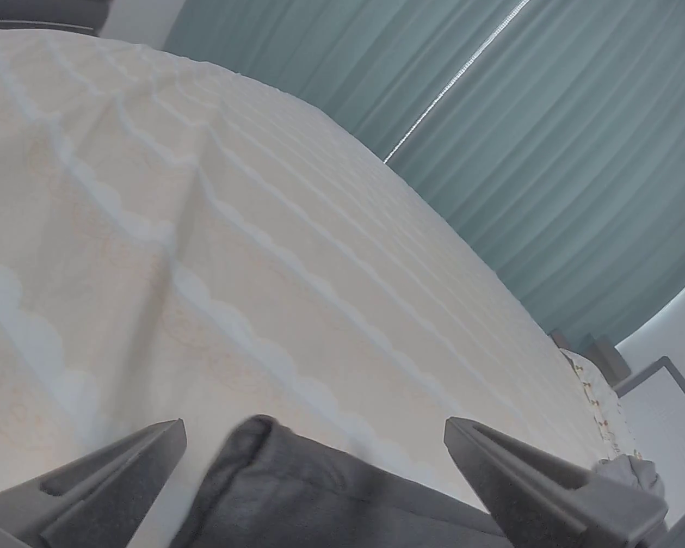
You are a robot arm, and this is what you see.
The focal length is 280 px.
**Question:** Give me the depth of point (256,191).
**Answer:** Around 0.227 m

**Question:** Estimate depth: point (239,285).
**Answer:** Around 0.144 m

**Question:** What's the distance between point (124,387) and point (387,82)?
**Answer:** Around 1.475 m

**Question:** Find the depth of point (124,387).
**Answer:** Around 0.073 m

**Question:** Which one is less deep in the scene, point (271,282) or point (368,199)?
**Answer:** Point (271,282)

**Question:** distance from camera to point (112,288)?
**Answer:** Around 0.091 m

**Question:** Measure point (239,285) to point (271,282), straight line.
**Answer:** Around 0.023 m

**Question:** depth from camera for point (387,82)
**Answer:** Around 1.179 m

